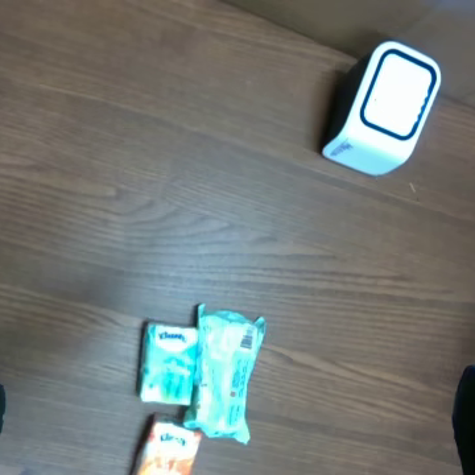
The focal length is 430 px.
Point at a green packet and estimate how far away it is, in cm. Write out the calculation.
Position in the image: (230, 334)
Edges: (215, 437), (232, 312)
Apparent span = sqrt((232 - 215)^2 + (437 - 312)^2) = 126 px
Real span ≈ 12.5 cm
Depth = focal length * real span / apparent span = 430 * 12.5 / 126 = 42.7 cm
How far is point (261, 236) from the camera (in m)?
0.487
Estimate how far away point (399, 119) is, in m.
0.466
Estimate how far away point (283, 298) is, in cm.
48.6
